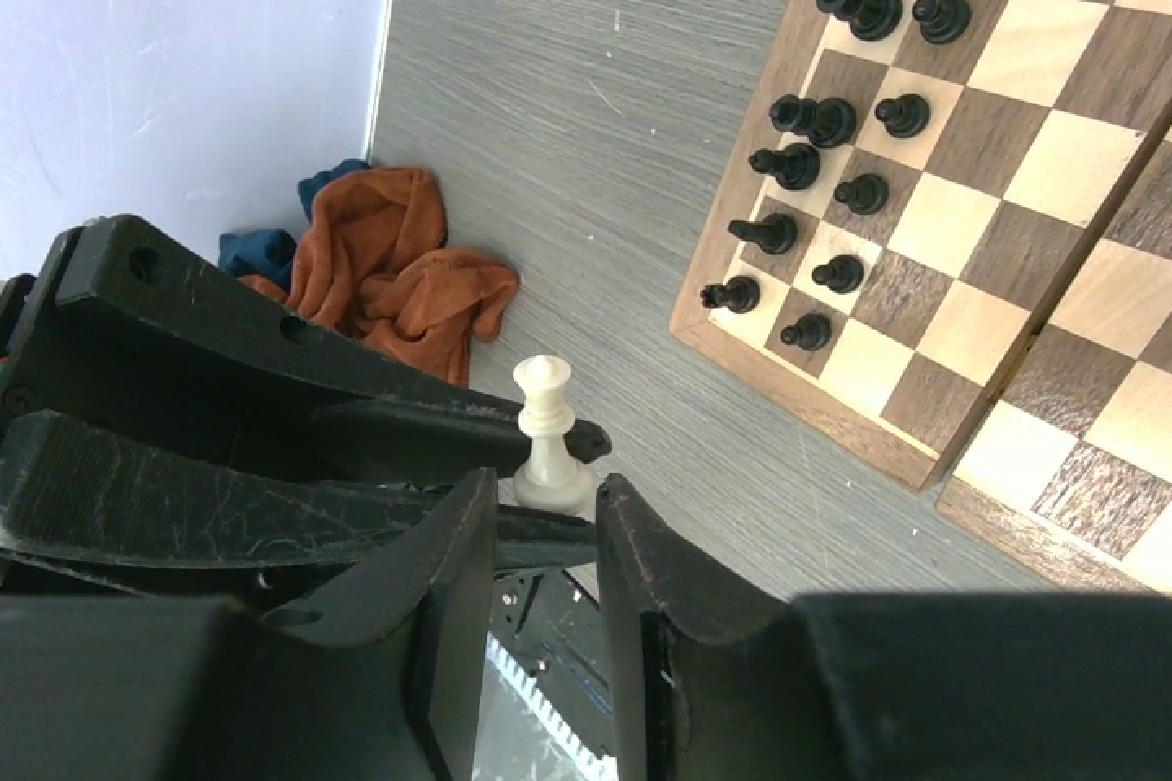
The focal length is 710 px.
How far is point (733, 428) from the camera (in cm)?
37.2
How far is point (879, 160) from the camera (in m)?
0.273
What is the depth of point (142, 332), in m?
0.138
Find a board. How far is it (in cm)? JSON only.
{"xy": [1055, 90], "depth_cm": 22.9}
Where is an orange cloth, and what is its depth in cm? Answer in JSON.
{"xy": [409, 293], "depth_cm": 49.5}
